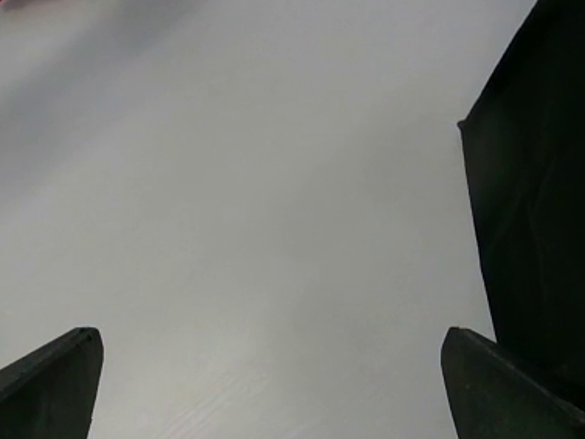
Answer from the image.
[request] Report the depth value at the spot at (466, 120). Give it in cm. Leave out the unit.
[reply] 42.9
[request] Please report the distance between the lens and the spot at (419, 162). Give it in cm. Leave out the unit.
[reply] 43.7
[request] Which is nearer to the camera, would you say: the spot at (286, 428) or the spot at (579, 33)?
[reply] spot at (579, 33)
